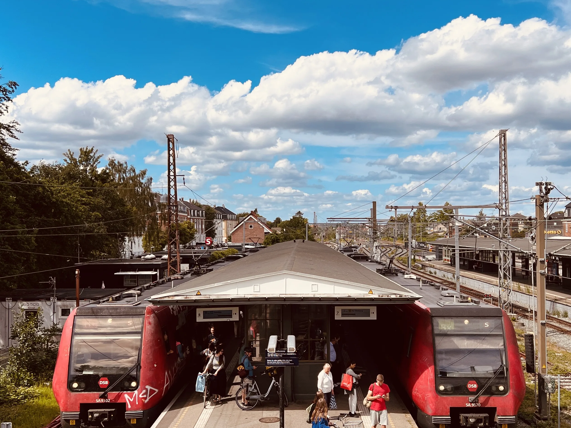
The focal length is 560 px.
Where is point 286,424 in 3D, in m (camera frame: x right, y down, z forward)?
(0.04, 4.83, 12.83)

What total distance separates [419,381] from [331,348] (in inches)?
111

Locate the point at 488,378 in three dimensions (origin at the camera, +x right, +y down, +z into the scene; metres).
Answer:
(4.34, 3.52, 11.74)

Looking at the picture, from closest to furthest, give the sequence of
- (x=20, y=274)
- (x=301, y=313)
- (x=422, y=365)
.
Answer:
(x=422, y=365), (x=301, y=313), (x=20, y=274)

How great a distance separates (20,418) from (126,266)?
24.9 meters

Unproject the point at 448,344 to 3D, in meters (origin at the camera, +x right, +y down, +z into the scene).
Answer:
(3.56, 2.86, 12.05)

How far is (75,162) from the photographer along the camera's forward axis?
53.3m

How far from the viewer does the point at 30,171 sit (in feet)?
123

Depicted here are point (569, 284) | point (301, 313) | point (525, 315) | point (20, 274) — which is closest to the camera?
point (301, 313)

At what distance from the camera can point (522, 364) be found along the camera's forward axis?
21.8 meters

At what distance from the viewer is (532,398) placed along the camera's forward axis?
1675cm

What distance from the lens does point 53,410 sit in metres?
17.3

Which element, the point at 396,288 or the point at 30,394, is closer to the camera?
the point at 396,288

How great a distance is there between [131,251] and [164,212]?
7.43m

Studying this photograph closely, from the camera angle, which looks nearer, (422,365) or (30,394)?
(422,365)

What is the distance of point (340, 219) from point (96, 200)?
19924 millimetres

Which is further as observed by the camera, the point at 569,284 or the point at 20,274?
the point at 569,284

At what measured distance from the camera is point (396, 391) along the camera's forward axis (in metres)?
15.9

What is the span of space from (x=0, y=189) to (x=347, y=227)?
129 feet

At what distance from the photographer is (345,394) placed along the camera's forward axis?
15.2m

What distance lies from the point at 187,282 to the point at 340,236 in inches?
1791

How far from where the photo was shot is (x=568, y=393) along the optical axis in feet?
56.5

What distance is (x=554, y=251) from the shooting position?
41032mm
